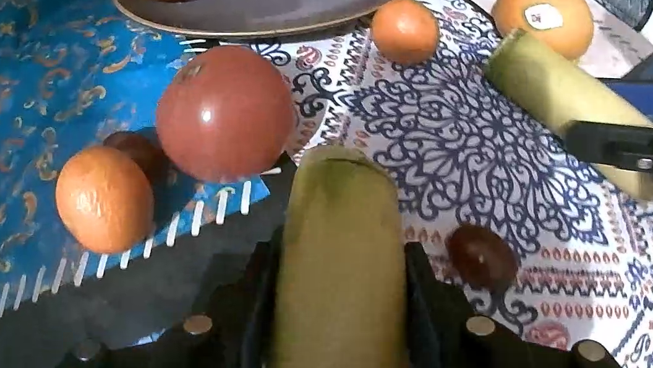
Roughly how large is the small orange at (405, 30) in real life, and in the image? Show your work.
Actual span ≈ 3.3 cm
Edge pixels: (389, 1), (422, 62)
Span in the image = √((422 − 389)² + (62 − 1)²) = 69 px
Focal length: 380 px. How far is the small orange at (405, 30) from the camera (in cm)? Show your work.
Depth = focal length × actual span ÷ span in the image = 380 × 3.3 ÷ 69 = 18.2 cm
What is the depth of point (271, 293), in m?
0.10
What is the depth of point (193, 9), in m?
0.19
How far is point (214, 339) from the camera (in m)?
0.07
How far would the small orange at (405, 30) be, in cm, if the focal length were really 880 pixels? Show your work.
Depth = focal length × actual span ÷ span in the image = 880 × 3.3 ÷ 69 = 42.1 cm
